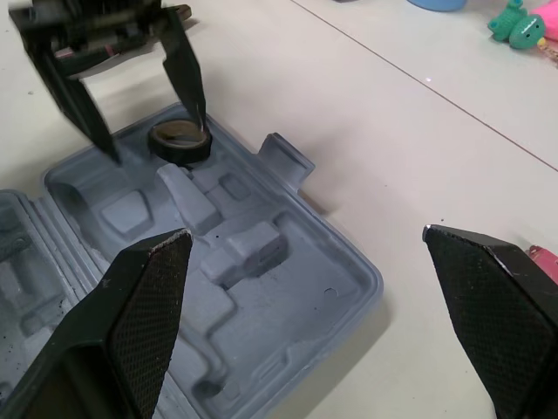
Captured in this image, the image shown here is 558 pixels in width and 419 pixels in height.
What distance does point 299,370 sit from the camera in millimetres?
163

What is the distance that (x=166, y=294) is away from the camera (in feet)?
0.267

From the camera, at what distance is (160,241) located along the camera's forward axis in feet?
0.277

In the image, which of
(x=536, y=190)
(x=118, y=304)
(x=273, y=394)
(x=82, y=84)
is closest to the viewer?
(x=118, y=304)

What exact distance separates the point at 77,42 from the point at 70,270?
0.124 metres

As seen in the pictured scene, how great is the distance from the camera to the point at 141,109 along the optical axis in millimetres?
281

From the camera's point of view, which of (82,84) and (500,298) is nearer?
(500,298)

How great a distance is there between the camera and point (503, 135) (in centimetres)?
28.2

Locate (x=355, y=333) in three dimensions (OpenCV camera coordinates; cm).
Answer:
(4.2, 6.7, 18.7)

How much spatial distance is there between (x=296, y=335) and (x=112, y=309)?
0.134 meters

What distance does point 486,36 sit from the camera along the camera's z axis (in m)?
0.363

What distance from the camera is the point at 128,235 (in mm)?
211

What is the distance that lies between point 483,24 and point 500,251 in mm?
412

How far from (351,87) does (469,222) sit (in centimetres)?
15.4

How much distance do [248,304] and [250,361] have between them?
30 millimetres

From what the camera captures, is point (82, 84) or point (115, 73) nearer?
point (82, 84)

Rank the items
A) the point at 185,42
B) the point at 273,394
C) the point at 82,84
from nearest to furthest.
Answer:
the point at 273,394, the point at 82,84, the point at 185,42

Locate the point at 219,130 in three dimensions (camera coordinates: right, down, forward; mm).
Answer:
(-44, -58, 248)

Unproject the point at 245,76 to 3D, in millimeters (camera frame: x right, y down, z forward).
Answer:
(-31, -122, 308)

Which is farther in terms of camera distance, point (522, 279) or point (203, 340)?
point (203, 340)

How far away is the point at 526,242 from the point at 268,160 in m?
0.181

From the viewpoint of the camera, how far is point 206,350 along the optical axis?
0.570ft

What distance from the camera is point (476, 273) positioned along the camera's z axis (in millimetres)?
77
